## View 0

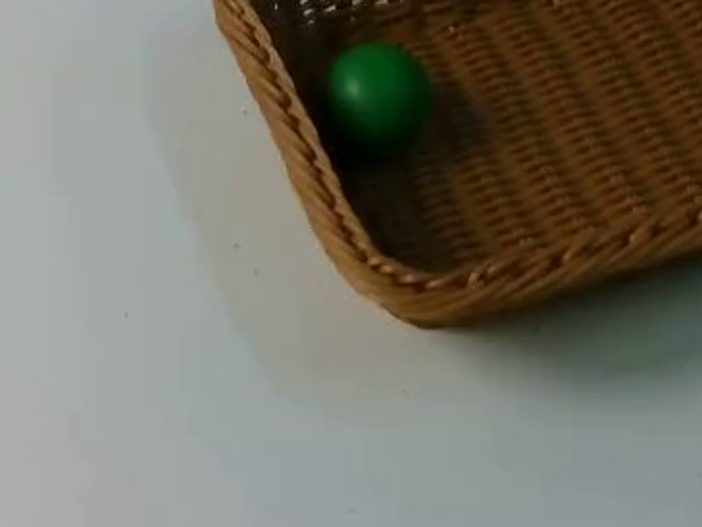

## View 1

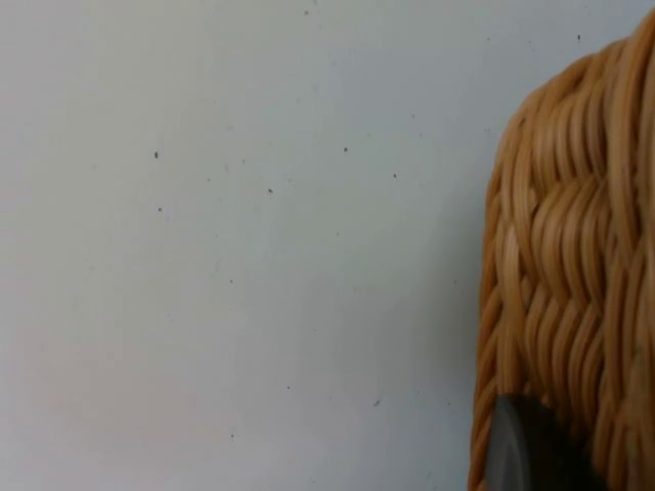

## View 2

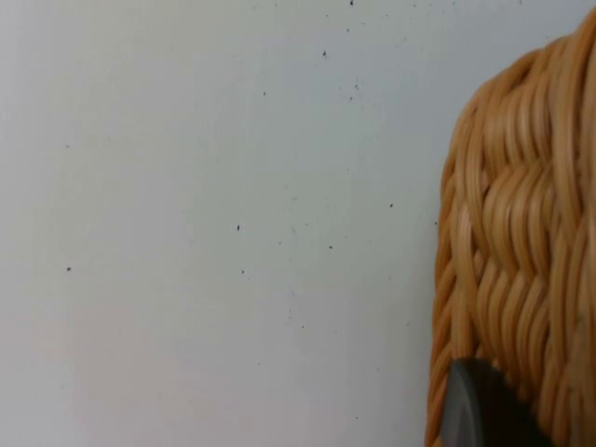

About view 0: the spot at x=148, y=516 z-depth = 0.403 m
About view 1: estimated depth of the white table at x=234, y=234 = 0.194 m
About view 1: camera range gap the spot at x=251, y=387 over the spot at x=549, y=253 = 0.072 m
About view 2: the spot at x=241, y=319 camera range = 0.198 m
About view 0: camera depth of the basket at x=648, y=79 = 0.521 m
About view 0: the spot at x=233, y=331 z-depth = 0.446 m
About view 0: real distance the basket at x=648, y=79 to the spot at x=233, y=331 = 0.214 m
